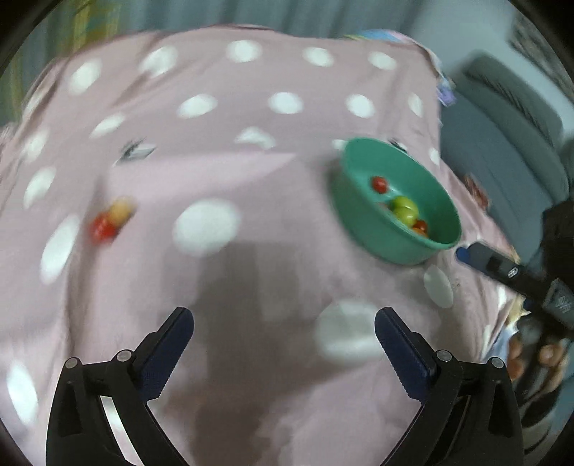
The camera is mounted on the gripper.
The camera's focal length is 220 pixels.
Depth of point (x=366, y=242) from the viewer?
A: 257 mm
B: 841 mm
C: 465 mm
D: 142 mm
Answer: A
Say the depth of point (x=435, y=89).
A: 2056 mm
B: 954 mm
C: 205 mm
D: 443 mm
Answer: D
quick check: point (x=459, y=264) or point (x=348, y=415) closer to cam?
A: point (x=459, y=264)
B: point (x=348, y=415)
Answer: B
